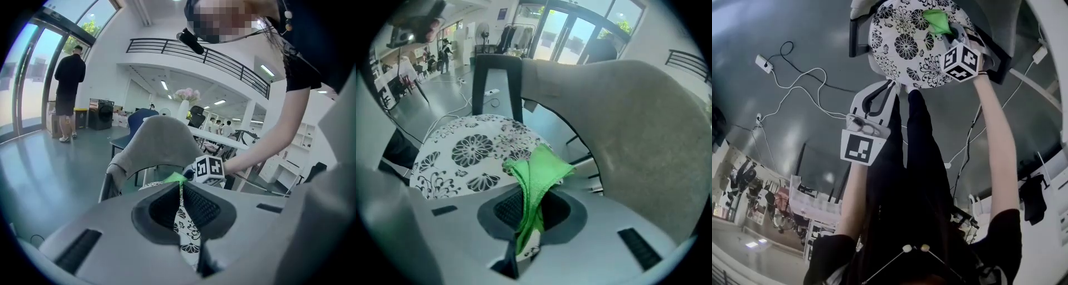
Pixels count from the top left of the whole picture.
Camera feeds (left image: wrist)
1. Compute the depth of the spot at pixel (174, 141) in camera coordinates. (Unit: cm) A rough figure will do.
47 cm.
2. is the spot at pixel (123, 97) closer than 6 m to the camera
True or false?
True.
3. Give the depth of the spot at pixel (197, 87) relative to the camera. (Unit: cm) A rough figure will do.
360 cm.
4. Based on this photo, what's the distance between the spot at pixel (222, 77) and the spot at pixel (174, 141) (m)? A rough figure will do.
3.04 m.
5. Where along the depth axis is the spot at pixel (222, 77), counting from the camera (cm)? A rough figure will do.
215 cm.
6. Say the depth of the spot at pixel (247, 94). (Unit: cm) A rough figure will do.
226 cm.
